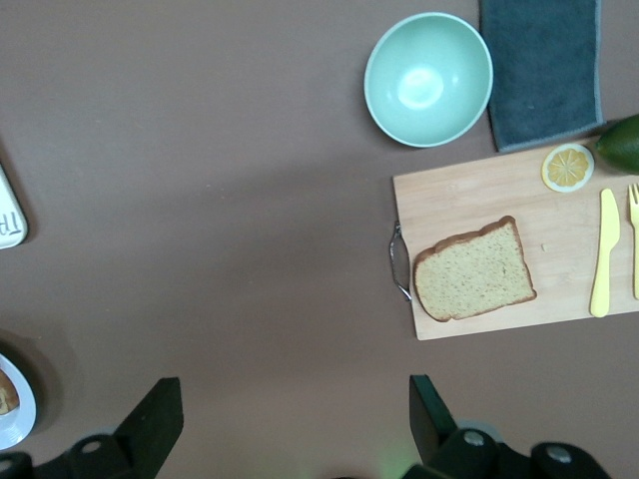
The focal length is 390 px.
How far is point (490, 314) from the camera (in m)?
0.524
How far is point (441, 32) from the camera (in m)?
0.410
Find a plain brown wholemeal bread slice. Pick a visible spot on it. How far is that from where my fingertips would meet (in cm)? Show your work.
Where the fingertips would meet: at (296, 381), depth ≈ 16.4 cm
Plain brown wholemeal bread slice: at (473, 273), depth ≈ 50.2 cm
Ahead = object depth − fingertip depth = 50.2 − 16.4 = 33.8 cm
Right of the fingertips ≈ 20.9 cm
Down from the fingertips ≈ -1.7 cm
Total distance = √(ahead² + right² + down²) = √(33.8² + 20.9² + (-1.7)²) = 39.8 cm
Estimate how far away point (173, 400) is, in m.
0.141
